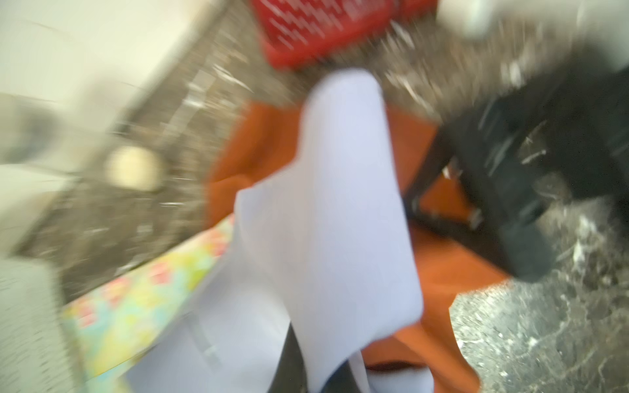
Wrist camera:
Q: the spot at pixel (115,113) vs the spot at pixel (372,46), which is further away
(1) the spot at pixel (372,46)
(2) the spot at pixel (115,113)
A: (2)
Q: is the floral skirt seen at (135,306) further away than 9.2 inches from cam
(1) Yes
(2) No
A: (1)
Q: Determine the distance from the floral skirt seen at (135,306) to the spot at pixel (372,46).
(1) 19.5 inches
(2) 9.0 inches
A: (1)
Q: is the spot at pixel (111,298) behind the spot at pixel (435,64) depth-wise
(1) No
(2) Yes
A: (2)
